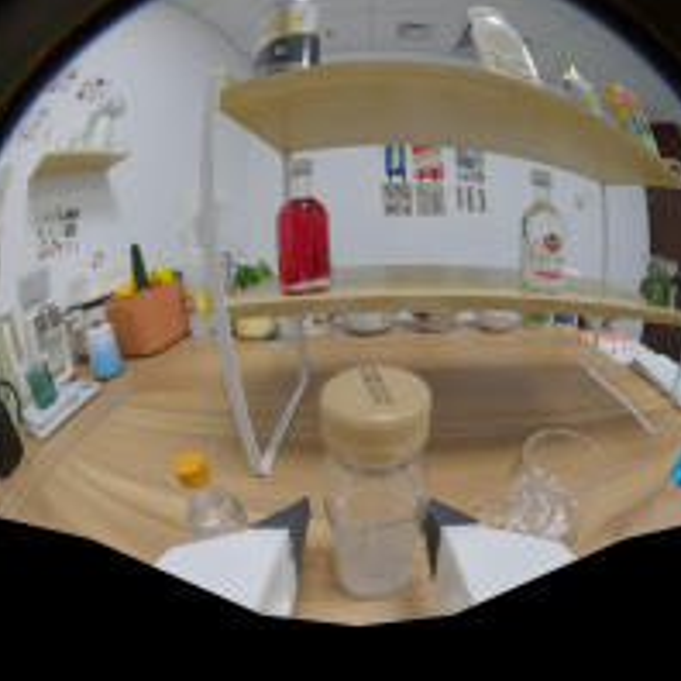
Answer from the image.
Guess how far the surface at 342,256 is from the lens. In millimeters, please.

1991 millimeters

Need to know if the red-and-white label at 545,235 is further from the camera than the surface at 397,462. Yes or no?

yes

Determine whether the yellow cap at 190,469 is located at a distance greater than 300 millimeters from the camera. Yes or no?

no

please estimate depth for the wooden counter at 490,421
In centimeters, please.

30.3 centimeters

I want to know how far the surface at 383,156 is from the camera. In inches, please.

67.9 inches

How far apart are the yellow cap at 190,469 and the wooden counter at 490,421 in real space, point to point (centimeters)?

30.3 centimeters

